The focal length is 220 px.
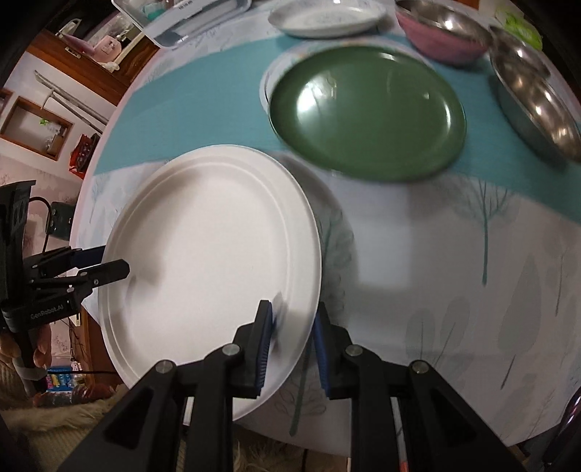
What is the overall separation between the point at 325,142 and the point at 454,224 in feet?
0.40

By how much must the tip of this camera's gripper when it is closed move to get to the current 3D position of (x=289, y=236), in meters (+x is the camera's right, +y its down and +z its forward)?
(-0.002, -0.045, 0.001)

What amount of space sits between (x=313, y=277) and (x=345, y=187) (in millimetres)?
79

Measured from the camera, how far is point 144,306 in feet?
0.56

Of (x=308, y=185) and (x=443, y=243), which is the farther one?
(x=308, y=185)

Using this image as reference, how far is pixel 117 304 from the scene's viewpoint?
17.5 centimetres

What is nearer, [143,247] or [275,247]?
[275,247]

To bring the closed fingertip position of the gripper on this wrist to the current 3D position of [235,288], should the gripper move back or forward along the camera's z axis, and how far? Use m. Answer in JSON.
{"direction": "forward", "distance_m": 0.019}

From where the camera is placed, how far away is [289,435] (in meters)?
0.14

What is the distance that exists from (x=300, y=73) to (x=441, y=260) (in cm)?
21.4

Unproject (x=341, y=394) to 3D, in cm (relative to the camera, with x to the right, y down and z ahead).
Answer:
(1.8, 5.1, 6.6)

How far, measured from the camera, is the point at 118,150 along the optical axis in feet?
0.92

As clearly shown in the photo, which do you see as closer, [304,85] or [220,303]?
[220,303]

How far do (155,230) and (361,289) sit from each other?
0.611 ft

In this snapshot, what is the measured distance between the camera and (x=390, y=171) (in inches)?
5.66

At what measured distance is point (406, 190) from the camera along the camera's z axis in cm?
14.6

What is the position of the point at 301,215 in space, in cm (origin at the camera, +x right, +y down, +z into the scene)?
(0.6, -2.1, 13.1)

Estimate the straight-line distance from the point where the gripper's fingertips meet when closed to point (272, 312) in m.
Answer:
0.01

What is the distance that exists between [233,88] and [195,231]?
0.620 feet

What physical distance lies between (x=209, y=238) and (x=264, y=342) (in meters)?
0.10

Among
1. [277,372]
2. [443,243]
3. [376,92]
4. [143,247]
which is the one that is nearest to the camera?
[277,372]

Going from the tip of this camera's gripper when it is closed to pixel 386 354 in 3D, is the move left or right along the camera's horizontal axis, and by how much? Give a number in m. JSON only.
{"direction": "right", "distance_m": 0.067}

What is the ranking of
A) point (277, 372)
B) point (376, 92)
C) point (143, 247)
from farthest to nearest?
point (143, 247), point (376, 92), point (277, 372)

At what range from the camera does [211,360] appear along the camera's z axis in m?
0.07

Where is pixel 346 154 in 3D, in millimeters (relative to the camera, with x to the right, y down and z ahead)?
(44, -75, 160)

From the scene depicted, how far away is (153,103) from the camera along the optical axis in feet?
0.89

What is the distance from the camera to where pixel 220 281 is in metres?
0.15
